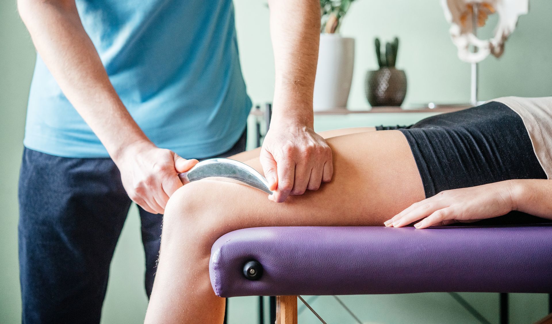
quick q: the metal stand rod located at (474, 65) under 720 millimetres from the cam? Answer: Nope
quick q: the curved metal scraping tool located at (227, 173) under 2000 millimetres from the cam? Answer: Yep
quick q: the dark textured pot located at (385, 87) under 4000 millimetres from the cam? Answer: Yep
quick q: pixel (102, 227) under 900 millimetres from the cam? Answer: Nope
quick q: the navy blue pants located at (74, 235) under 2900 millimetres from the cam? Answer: Yep
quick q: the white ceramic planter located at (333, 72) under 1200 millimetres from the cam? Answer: Nope
